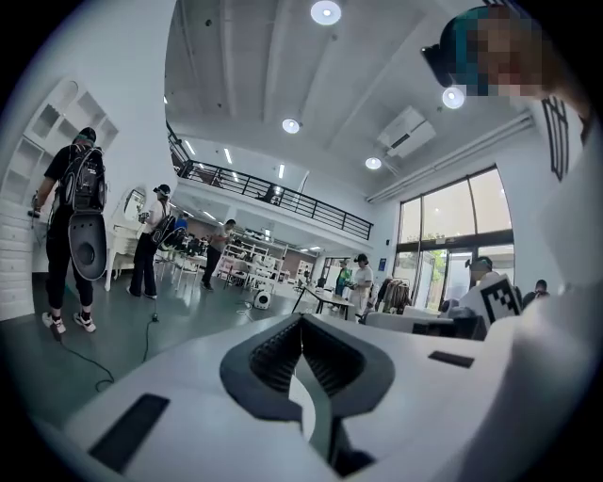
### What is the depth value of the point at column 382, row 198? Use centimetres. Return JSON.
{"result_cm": 540.2}

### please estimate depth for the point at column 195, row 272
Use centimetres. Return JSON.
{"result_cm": 249.1}

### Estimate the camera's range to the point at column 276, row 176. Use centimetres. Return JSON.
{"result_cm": 764.8}

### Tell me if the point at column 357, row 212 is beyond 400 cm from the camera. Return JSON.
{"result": true}

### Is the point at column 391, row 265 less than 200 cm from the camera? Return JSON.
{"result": false}

